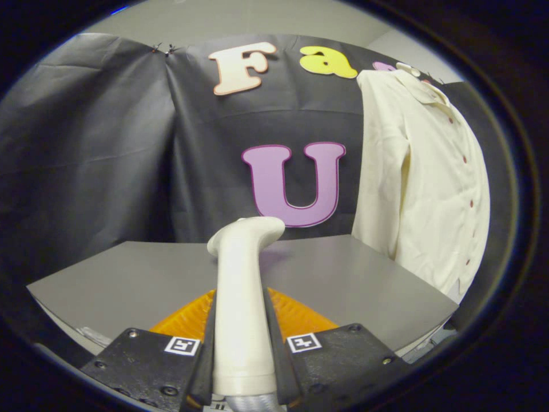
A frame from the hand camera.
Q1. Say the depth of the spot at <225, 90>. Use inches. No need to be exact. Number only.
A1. 21

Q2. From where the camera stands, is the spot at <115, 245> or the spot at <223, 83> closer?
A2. spot at <115, 245>

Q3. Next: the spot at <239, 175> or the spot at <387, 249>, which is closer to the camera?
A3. spot at <387, 249>

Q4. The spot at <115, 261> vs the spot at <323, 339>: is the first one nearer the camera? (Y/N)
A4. N

